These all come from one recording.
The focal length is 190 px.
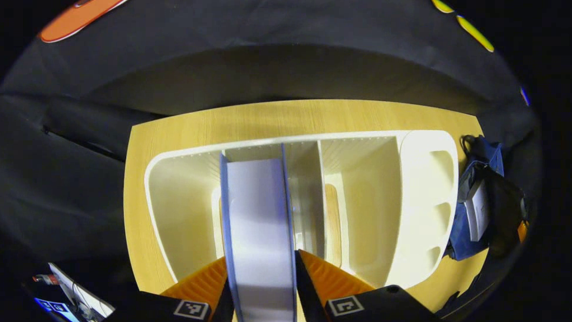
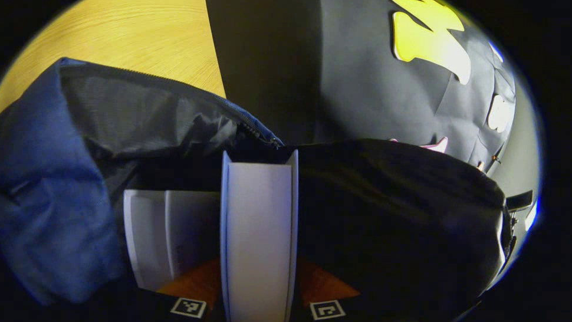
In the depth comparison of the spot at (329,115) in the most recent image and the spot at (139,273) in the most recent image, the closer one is the spot at (139,273) in the most recent image.
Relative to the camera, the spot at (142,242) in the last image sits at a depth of 8.3 cm.
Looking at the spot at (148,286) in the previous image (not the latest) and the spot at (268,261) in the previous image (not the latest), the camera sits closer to the spot at (268,261) in the previous image (not the latest).
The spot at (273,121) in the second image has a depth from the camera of 40.9 cm.
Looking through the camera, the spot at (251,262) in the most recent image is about 7.6 cm away.
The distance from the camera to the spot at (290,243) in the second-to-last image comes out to 9.4 cm.
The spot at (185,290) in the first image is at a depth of 6.7 cm.
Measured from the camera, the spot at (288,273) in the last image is 7.8 cm away.
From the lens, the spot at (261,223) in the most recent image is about 8.3 cm away.
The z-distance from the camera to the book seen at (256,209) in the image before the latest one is 9.7 cm.
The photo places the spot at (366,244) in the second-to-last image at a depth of 23.6 cm.
